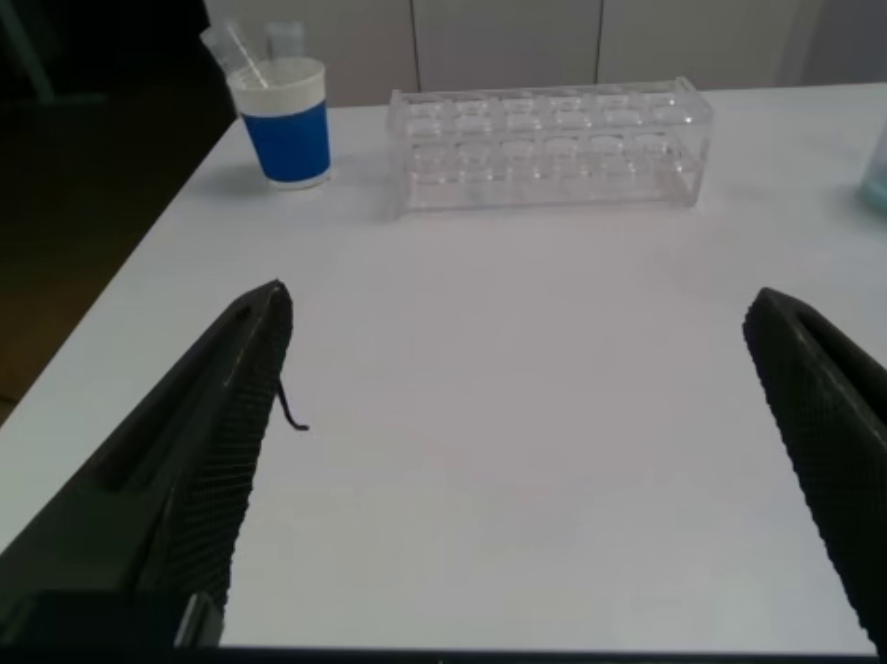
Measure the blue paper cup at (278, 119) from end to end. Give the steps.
True size: about 10.4 cm
Endpoints: (275, 60), (283, 187)
Size in pixels = sqrt((283 - 275)^2 + (187 - 60)^2) = 127 px
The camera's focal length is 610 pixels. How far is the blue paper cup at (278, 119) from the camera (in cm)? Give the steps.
Distance = focal length * true size / size in pixels = 610 * 10.4 / 127 = 50.0 cm
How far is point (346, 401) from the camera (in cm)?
33.4
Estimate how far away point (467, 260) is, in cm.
43.1
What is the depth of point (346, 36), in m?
1.240
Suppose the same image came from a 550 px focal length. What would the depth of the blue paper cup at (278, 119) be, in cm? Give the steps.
Distance = focal length * true size / size in pixels = 550 * 10.4 / 127 = 45.0 cm
